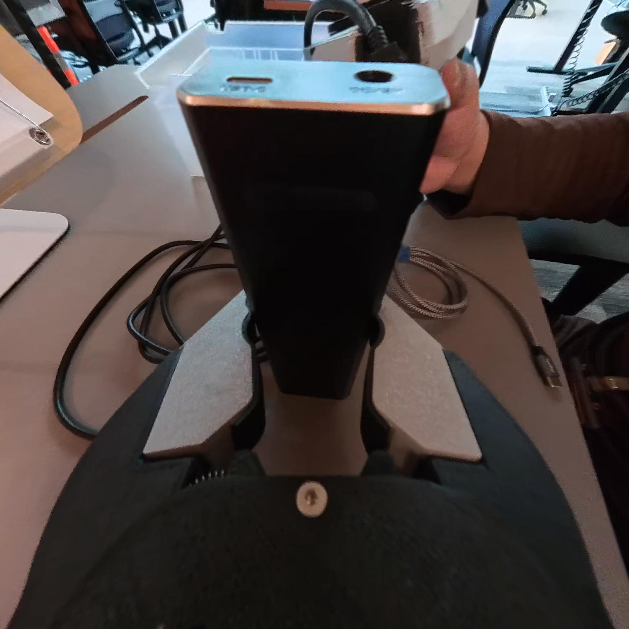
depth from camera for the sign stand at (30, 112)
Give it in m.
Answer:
0.209
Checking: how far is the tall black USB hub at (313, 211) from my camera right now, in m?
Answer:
0.062
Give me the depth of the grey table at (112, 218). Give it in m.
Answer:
0.290
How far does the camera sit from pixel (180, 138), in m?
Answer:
0.291
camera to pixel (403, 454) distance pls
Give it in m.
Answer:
0.065
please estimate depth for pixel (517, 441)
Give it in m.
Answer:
0.064
